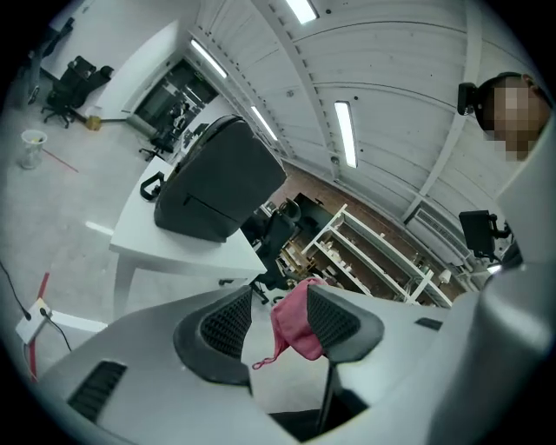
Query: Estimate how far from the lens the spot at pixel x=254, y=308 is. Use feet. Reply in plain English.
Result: 4.5 feet or so.
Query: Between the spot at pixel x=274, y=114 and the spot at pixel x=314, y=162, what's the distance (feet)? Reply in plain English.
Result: About 6.3 feet, straight-line.
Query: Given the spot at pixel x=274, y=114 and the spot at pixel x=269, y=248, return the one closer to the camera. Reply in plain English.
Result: It's the spot at pixel x=269, y=248.
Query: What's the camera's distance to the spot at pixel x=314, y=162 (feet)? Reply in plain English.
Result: I'd say 13.2 feet.
